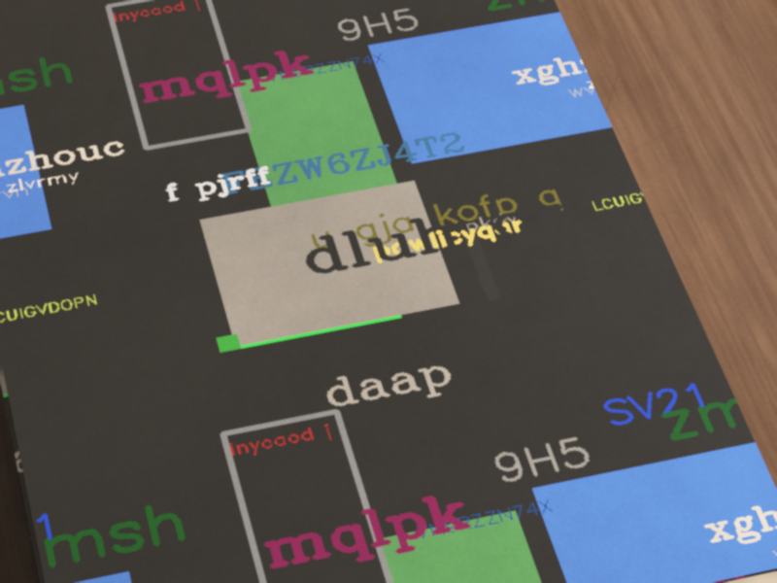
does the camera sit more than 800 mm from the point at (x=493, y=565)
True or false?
false

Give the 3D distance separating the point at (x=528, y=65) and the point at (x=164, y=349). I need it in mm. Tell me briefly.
About 123 mm.

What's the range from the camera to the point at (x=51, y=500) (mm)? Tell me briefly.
508 mm, roughly.

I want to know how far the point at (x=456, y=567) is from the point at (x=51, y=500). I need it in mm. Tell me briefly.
Roughly 85 mm in a straight line.

